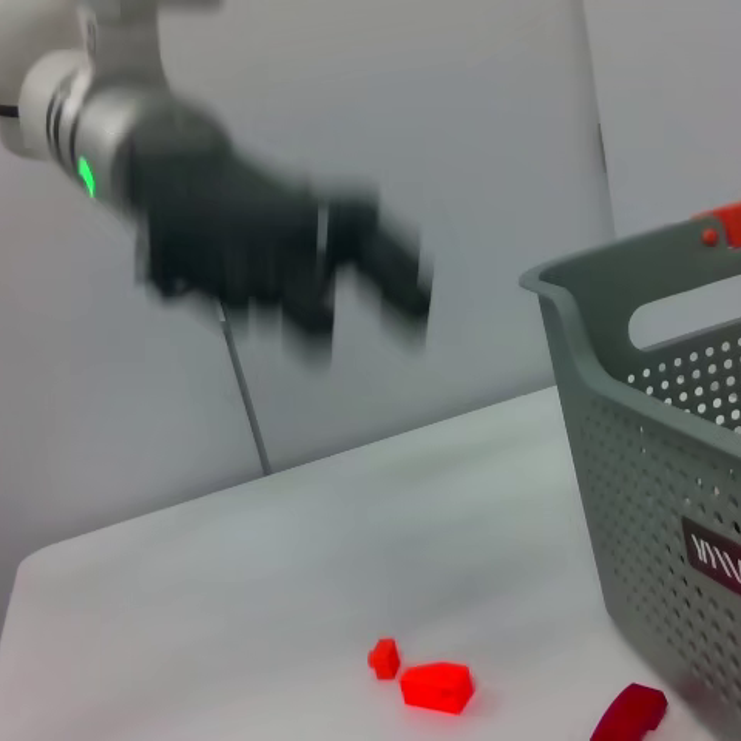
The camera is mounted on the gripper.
**Okay, and how long is the red block near x=440, y=686?**
About 37 millimetres.

